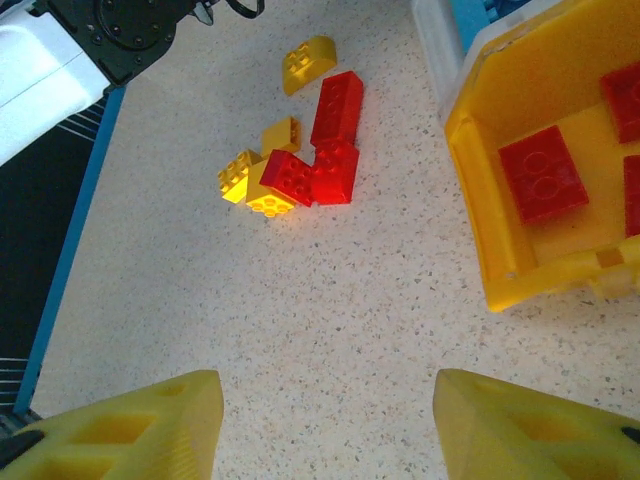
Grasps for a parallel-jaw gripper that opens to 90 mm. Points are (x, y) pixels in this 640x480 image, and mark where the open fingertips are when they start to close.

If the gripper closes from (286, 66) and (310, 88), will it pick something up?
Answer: Yes

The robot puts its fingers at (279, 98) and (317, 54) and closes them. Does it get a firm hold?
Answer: No

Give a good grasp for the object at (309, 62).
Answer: [[322, 33], [328, 78]]

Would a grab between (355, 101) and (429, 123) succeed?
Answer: No

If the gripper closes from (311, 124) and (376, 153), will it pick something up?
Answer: Yes

